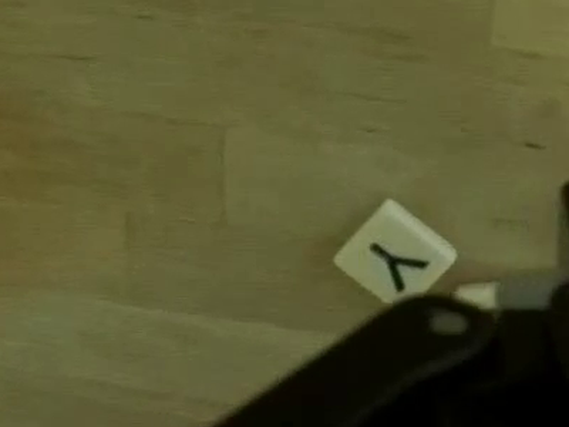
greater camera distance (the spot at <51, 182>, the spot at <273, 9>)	the spot at <51, 182>
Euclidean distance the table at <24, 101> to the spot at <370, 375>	13.2 centimeters
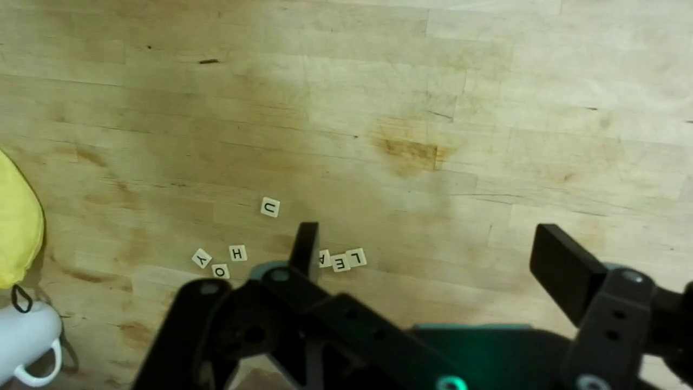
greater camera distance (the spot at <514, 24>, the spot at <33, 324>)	the spot at <33, 324>
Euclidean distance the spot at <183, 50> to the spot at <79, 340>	43.4 centimeters
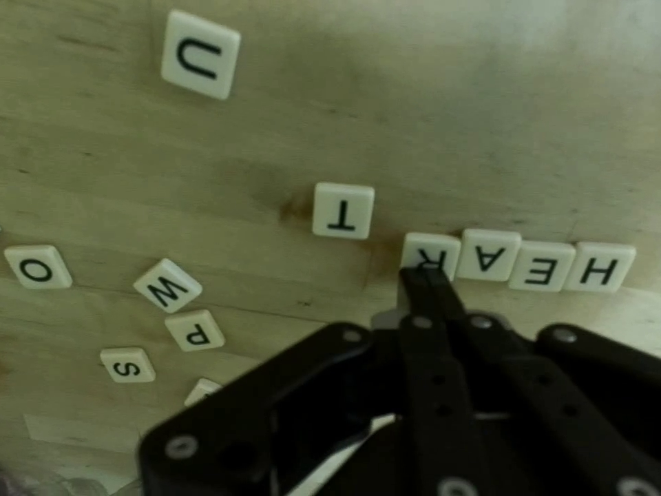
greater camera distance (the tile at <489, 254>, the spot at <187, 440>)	the tile at <489, 254>
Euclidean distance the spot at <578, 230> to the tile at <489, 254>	2.9 centimeters
